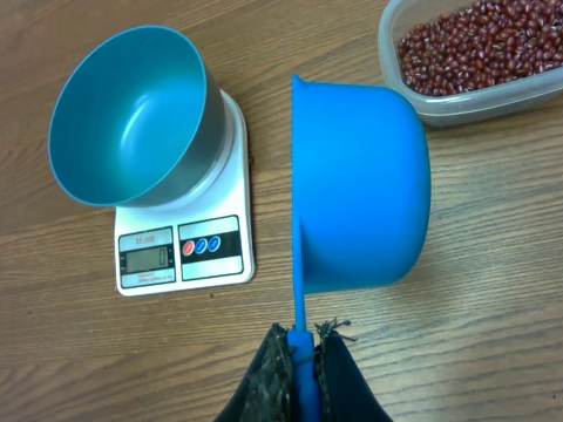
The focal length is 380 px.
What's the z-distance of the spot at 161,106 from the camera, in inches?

16.0 in.

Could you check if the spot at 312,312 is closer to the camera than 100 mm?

Nope.

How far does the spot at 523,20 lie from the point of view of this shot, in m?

0.274 m.

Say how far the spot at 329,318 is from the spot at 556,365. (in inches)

6.8 in.

